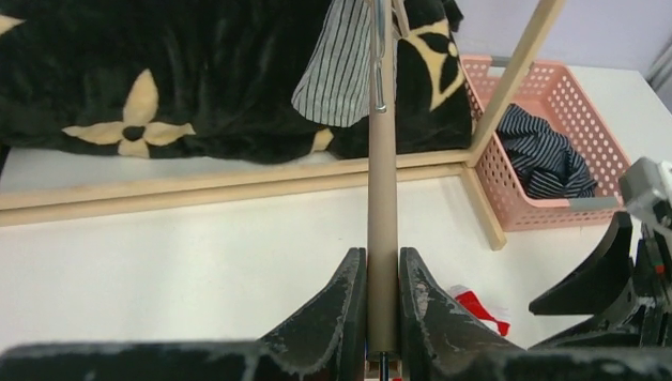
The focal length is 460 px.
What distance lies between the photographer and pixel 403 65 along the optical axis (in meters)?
0.558

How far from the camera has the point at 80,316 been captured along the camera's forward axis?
482mm

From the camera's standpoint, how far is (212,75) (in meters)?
0.531

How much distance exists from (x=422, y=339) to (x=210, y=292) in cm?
46.8

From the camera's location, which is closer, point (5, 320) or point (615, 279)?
point (615, 279)

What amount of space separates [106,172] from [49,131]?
72mm

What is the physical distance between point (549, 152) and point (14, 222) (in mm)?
644

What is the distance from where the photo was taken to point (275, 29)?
537 mm

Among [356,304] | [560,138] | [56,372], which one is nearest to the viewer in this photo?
[56,372]

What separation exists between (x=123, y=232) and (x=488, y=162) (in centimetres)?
46.7

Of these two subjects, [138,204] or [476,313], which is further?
[138,204]

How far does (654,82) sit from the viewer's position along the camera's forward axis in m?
0.943

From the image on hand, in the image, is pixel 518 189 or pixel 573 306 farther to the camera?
pixel 518 189

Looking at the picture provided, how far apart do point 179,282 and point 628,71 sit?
3.192 ft

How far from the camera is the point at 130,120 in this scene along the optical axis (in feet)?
1.799

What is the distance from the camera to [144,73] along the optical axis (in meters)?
0.512

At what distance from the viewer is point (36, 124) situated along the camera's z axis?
0.532 m

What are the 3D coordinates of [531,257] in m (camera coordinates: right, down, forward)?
(0.265, 0.091, 0.600)

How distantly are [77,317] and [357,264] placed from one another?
1.483ft

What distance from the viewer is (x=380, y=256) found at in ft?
0.460

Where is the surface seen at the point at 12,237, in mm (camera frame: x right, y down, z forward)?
(-336, 49, 521)

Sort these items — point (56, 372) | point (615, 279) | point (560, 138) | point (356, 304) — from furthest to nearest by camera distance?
point (560, 138)
point (615, 279)
point (356, 304)
point (56, 372)

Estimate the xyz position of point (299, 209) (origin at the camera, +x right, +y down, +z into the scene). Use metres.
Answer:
(-0.045, 0.024, 0.595)
